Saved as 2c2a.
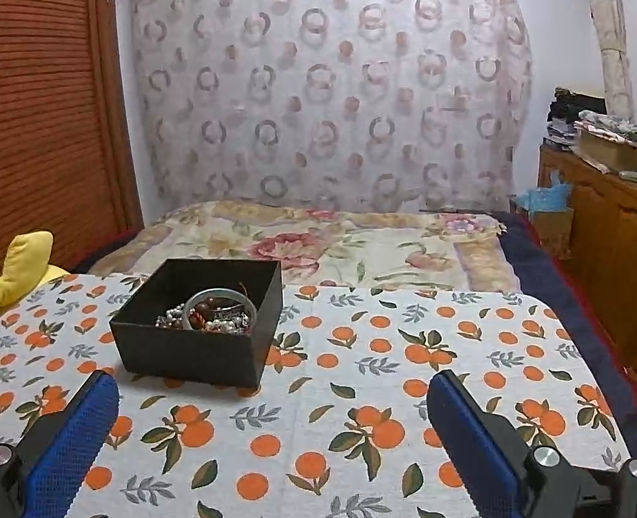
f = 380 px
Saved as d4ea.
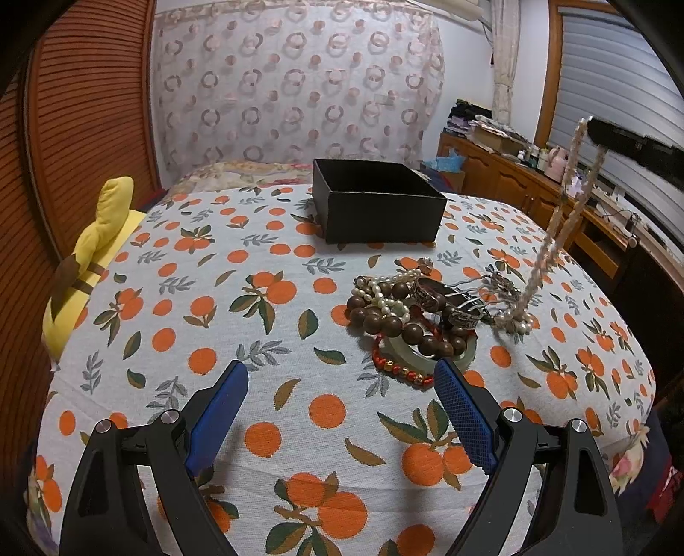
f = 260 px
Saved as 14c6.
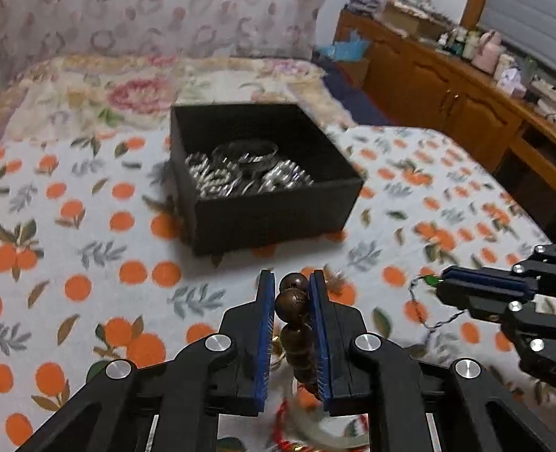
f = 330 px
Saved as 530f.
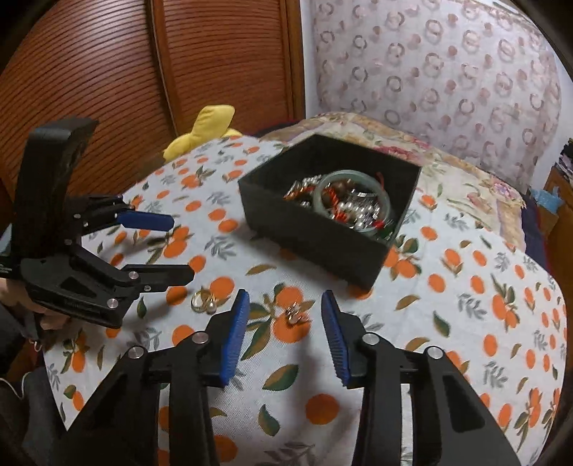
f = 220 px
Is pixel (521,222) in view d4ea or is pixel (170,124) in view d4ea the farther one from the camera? It would be pixel (170,124) in view d4ea.
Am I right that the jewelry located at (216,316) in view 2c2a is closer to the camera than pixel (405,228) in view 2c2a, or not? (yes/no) yes
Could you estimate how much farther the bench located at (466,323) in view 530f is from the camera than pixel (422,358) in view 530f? It's 6.3 cm deeper.
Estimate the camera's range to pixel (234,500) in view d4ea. Maybe 9.3 cm.
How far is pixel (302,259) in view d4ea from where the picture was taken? The depth is 24.4 cm.
